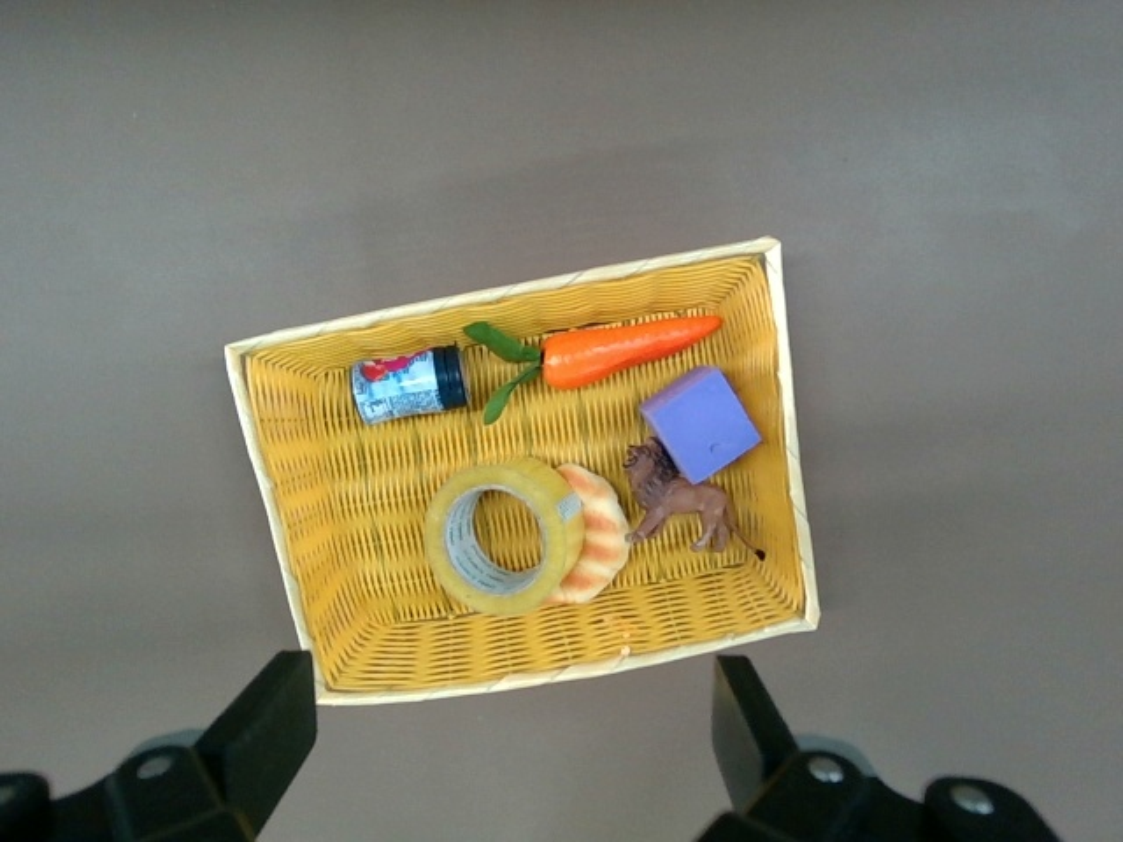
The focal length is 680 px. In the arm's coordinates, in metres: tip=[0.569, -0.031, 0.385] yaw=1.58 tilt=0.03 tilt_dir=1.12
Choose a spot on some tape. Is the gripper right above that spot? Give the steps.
Tape: pixel (474, 579)
Where the gripper would land: (536, 437)
Error right in the picture ≈ -0.048 m
Error up in the picture ≈ -0.100 m
Picture right, in the arm's axes = (cos(yaw), sin(yaw)) = (cos(1.58), sin(1.58)) = (-0.009, 1.000)
Picture up, in the arm's axes = (-sin(yaw), cos(yaw)) = (-1.000, -0.009)
Move = error right × picture right + error up × picture up = -0.048 × (-0.009, 1.000) + (-0.100) × (-1.000, -0.009) = (0.100, -0.047) m
Goal = tip + move = (0.569, -0.031) + (0.100, -0.047) = (0.669, -0.078) m
Length of the move = √(0.100² + (-0.047)²) = 0.110 m
Lined up (within 0.02 m)? 0.110 ≥ 0.02, so no
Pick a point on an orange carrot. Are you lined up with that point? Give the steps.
Orange carrot: pixel (579, 358)
Where the gripper would land: (536, 437)
Error right in the picture ≈ 0.034 m
Error up in the picture ≈ 0.064 m
Picture right, in the arm's axes = (cos(yaw), sin(yaw)) = (cos(1.58), sin(1.58)) = (-0.009, 1.000)
Picture up, in the arm's axes = (-sin(yaw), cos(yaw)) = (-1.000, -0.009)
Move = error right × picture right + error up × picture up = 0.034 × (-0.009, 1.000) + 0.064 × (-1.000, -0.009) = (-0.064, 0.033) m
Goal = tip + move = (0.569, -0.031) + (-0.064, 0.033) = (0.505, 0.002) m
Length of the move = √((-0.064)² + 0.033²) = 0.072 m
Lined up (within 0.02 m)? 0.072 ≥ 0.02, so no
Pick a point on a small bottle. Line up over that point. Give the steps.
Small bottle: pixel (418, 385)
Where the gripper would land: (536, 437)
Error right in the picture ≈ -0.083 m
Error up in the picture ≈ 0.047 m
Picture right, in the arm's axes = (cos(yaw), sin(yaw)) = (cos(1.58), sin(1.58)) = (-0.009, 1.000)
Picture up, in the arm's axes = (-sin(yaw), cos(yaw)) = (-1.000, -0.009)
Move = error right × picture right + error up × picture up = -0.083 × (-0.009, 1.000) + 0.047 × (-1.000, -0.009) = (-0.046, -0.083) m
Goal = tip + move = (0.569, -0.031) + (-0.046, -0.083) = (0.523, -0.114) m
Length of the move = √((-0.046)² + (-0.083)²) = 0.095 m
Already lined up (within 0.02 m)? 0.095 ≥ 0.02, so no
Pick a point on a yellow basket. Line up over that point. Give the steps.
Yellow basket: pixel (348, 486)
Where the gripper would land: (536, 437)
Error right in the picture ≈ -0.152 m
Error up in the picture ≈ -0.037 m
Picture right, in the arm's axes = (cos(yaw), sin(yaw)) = (cos(1.58), sin(1.58)) = (-0.009, 1.000)
Picture up, in the arm's axes = (-sin(yaw), cos(yaw)) = (-1.000, -0.009)
Move = error right × picture right + error up × picture up = -0.152 × (-0.009, 1.000) + (-0.037) × (-1.000, -0.009) = (0.038, -0.152) m
Goal = tip + move = (0.569, -0.031) + (0.038, -0.152) = (0.607, -0.183) m
Length of the move = √(0.038² + (-0.152)²) = 0.157 m
Already lined up (within 0.02 m)? 0.157 ≥ 0.02, so no
